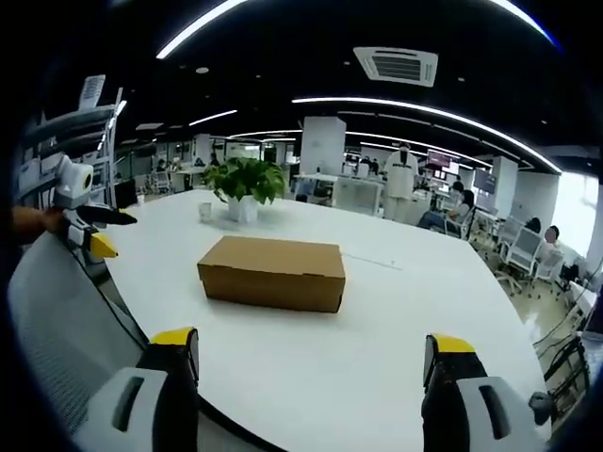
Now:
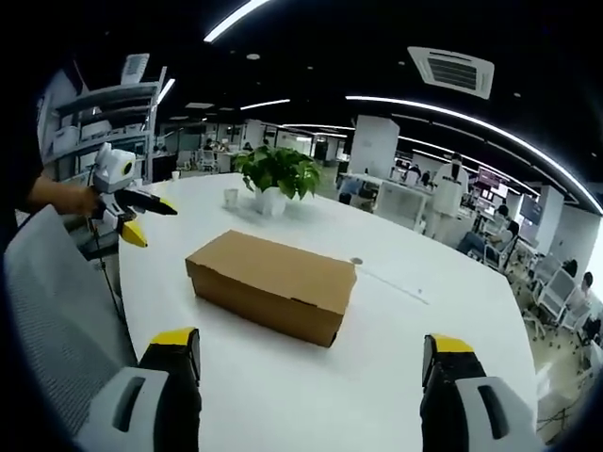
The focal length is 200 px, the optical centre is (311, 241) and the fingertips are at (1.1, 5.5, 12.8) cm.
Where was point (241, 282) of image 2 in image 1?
[255, 270]
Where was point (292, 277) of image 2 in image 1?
[294, 260]
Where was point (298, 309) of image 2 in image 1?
[307, 282]
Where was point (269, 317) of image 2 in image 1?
[281, 298]
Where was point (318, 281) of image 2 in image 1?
[316, 259]
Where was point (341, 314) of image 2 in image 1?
[344, 279]
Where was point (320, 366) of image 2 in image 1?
[331, 329]
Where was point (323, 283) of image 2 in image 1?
[320, 260]
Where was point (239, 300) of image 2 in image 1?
[252, 289]
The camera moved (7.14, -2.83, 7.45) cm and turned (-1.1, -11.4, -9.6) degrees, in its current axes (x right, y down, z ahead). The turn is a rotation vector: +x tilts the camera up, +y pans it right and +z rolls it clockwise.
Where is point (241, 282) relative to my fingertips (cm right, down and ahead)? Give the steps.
Same point in image 1: (255, 270)
Lens distortion: small
Without the rotation = (255, 270) rotated by (1.1, 11.4, 9.6) degrees = (293, 259)
Parallax in x = 293 - 241 = 52 px
Pixels from centre = 293 - 311 = -18 px
Depth = (focal length * move right - pixels from centre * move ahead) / parallax = (200 * 7.14 - (-18) * 7.45) / 52 = (1428 - (-134.1)) / 52 = 1562.1 / 52 = 30.0 cm
Right of the camera ≈ -11.1 cm
Down from the camera ≈ 6.4 cm
From the fingertips = (right, down, depth) - fingertips = (-11.1, 6.4, 30.0) - (1.1, 5.5, 12.8) = (-12.2, 0.9, 17.2) cm
If I closed now, would that point be between the fingertips? no
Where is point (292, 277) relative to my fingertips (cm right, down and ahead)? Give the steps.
Same point in image 1: (294, 260)
Lens distortion: small
Without the rotation = (294, 260) rotated by (1.1, 11.4, 9.6) degrees = (331, 256)
Parallax in x = 331 - 292 = 39 px
Pixels from centre = 331 - 311 = 20 px
Depth = (focal length * move right - pixels from centre * move ahead) / parallax = (200 * 7.14 - 20 * 7.45) / 39 = (1428 - 149) / 39 = 1279 / 39 = 32.8 cm
Right of the camera = (x - centre x) * depth / focal length = (292 - 311) * 32.8 / 200 = -3.1 cm
Down from the camera = (y - centre y) * depth / focal length = (277 - 241) * 32.8 / 200 = 5.9 cm
From the fingertips = (right, down, depth) - fingertips = (-3.1, 5.9, 32.8) - (1.1, 5.5, 12.8) = (-4.2, 0.4, 20.0) cm
If I closed now, would that point be between the fingertips? no
